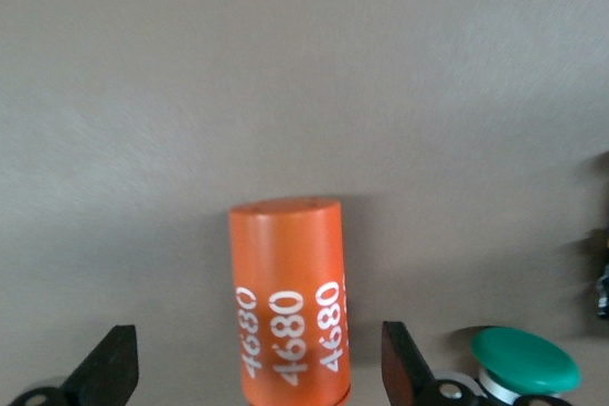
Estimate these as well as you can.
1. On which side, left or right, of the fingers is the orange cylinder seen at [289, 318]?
Right
